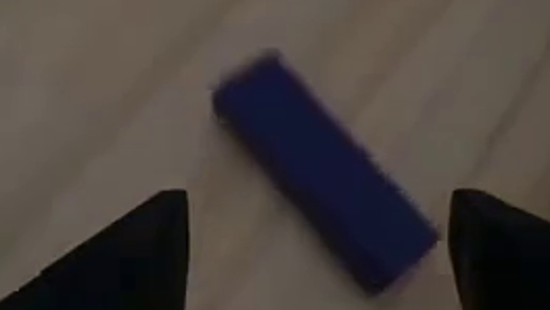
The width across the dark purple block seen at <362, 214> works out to 2.5 centimeters.
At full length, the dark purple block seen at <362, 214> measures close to 7.5 centimeters.
